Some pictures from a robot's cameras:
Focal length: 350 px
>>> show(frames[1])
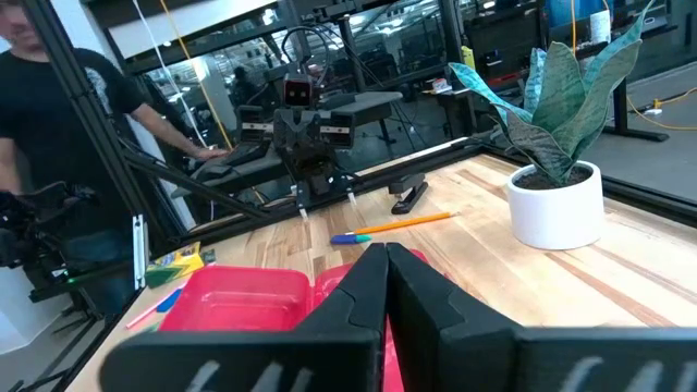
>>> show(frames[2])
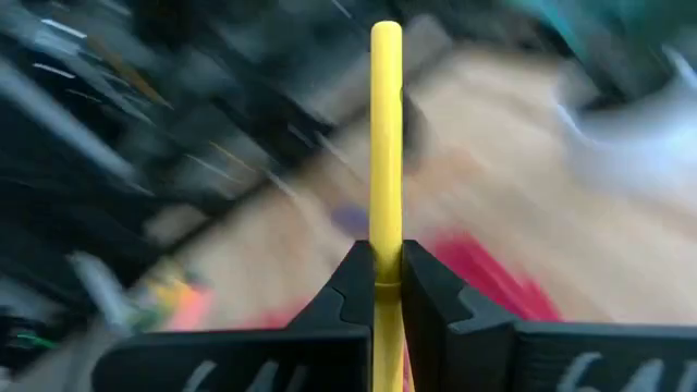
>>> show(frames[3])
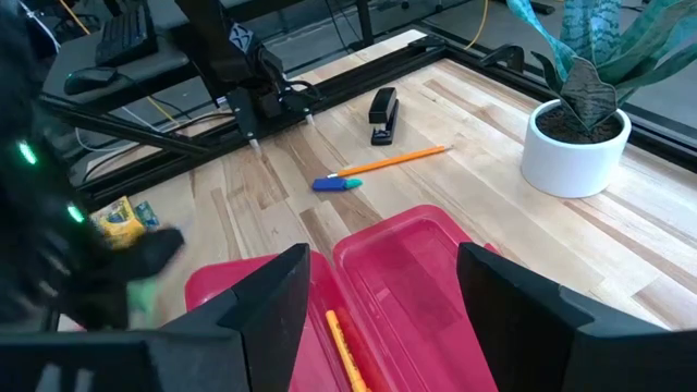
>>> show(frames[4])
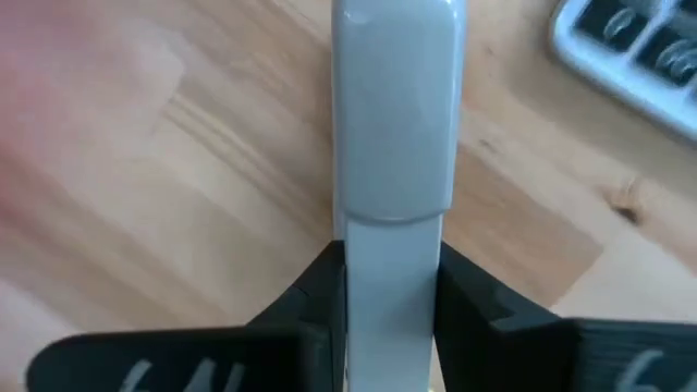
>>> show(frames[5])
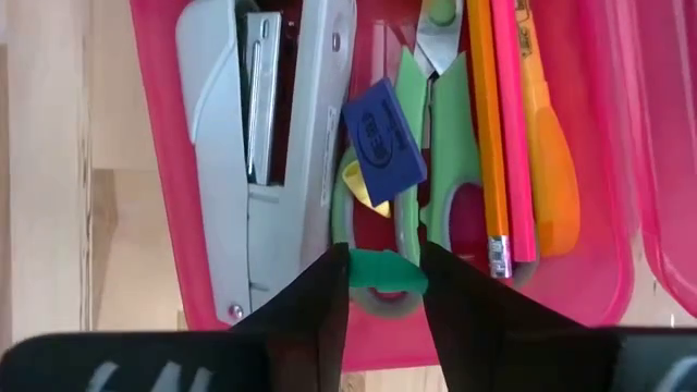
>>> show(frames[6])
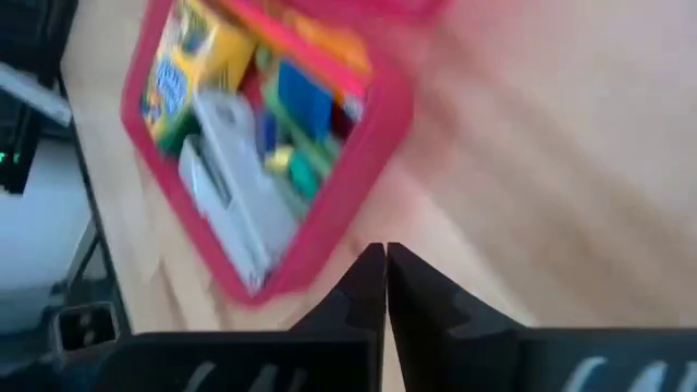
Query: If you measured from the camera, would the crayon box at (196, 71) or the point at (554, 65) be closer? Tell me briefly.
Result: the point at (554, 65)
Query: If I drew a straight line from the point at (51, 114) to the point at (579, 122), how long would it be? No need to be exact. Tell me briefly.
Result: Around 25 in, point to point.
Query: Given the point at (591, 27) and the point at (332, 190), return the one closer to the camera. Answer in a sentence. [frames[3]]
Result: The point at (591, 27) is the nearer one.
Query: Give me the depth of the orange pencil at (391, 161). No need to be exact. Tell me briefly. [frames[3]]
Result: 20 in from the camera.
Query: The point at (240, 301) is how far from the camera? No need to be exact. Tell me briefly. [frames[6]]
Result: Approximately 7 in.
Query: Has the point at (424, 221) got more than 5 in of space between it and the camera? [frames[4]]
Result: no
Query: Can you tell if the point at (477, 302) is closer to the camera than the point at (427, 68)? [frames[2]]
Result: yes
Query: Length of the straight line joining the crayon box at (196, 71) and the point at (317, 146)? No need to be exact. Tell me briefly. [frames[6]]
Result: Just about 4 in.
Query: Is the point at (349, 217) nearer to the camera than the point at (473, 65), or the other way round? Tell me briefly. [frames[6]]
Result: Should be the point at (473, 65).
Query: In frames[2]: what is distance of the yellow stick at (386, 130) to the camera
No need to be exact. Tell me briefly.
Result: Close to 4 in.
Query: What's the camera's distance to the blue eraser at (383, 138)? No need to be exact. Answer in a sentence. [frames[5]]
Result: It's about 5 in away.
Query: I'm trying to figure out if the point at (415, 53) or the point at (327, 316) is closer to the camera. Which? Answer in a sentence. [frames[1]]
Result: The point at (327, 316) sits closer.
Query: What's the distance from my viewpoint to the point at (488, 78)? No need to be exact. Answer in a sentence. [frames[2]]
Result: It's 22 in away.
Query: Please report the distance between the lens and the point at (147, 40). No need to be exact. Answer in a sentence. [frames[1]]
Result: That's 133 in.
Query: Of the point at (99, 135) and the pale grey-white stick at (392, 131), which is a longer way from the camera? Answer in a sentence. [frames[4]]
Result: It's the point at (99, 135).
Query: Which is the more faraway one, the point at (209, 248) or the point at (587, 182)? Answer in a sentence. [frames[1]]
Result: The farther one is the point at (209, 248).
